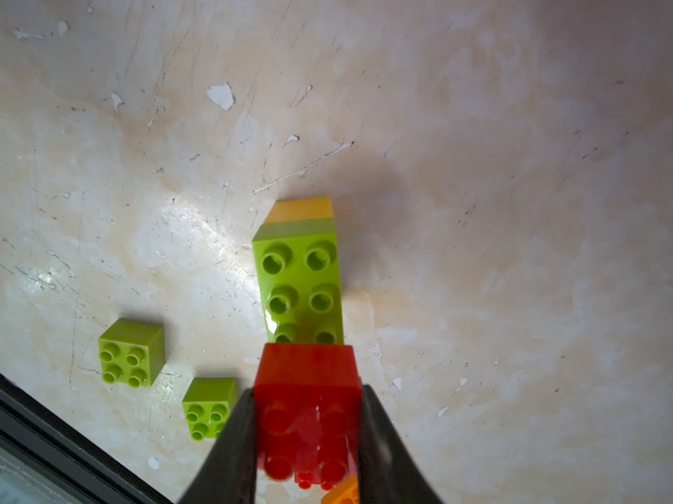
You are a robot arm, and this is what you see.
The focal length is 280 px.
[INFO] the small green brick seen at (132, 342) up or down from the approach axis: down
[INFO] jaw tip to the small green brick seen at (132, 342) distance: 13.3 cm
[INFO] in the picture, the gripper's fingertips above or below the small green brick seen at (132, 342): below
